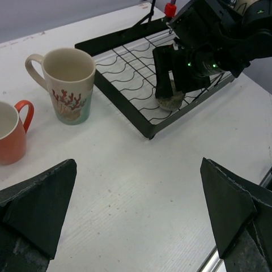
Query: Is the width of the taller patterned mug located at <70, 85> above 7 in? Yes or no?
Result: No.
Query: At what distance from the camera does the taller patterned mug located at <70, 85> appear in inches?
Result: Depth: 14.8 in.
